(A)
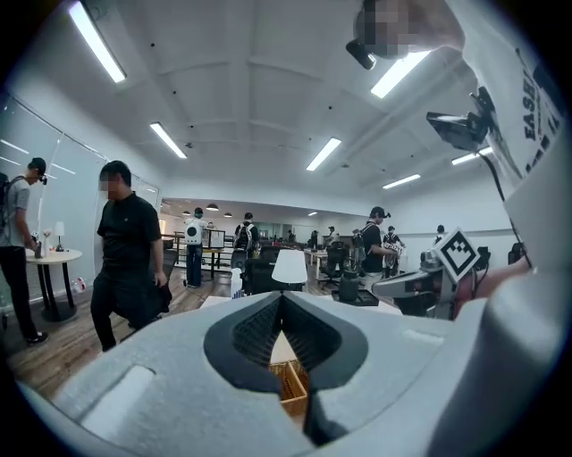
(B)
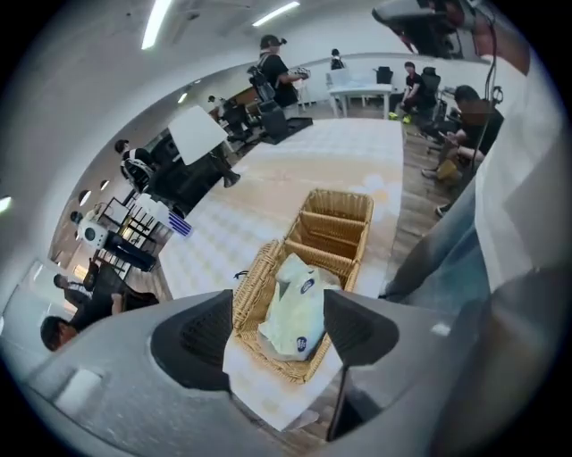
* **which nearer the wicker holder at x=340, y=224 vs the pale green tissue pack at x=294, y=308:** pale green tissue pack
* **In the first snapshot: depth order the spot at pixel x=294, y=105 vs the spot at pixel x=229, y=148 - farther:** spot at pixel x=229, y=148
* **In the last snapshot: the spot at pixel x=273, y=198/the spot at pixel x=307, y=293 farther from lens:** spot at pixel x=273, y=198
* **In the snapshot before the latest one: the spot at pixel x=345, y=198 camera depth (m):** 4.41
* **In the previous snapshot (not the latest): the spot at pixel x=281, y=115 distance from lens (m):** 2.42
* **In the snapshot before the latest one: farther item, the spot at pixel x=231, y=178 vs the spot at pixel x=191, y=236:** spot at pixel x=231, y=178
